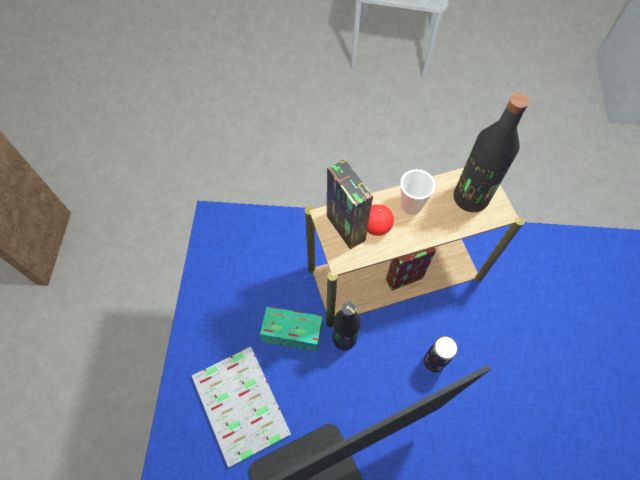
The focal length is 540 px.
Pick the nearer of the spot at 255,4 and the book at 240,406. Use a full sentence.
Comparing how far the spot at 255,4 and the book at 240,406 are from the camera, the nearer is the book at 240,406.
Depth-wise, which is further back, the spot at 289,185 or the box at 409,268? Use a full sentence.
Checking the spot at 289,185 against the box at 409,268, the farther from the camera turns out to be the spot at 289,185.
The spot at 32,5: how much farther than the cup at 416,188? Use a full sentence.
Subtracting the depth of the cup at 416,188 from that of the spot at 32,5 gives 7 ft.
